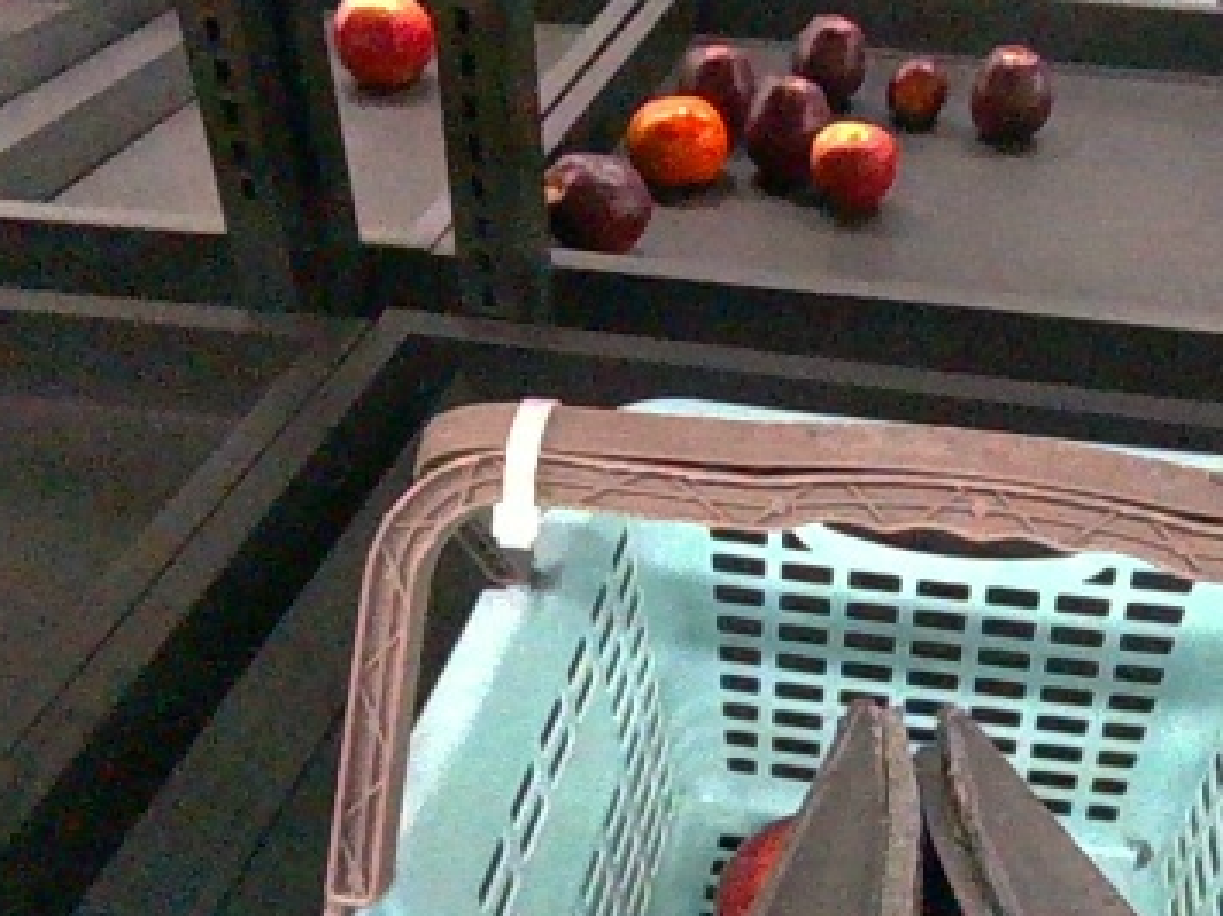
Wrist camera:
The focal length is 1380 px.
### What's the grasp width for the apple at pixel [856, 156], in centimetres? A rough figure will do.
My estimate is 7 cm.

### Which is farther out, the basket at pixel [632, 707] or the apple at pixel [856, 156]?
The apple is deeper.

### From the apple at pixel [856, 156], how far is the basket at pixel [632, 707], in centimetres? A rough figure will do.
Estimated: 71 cm.

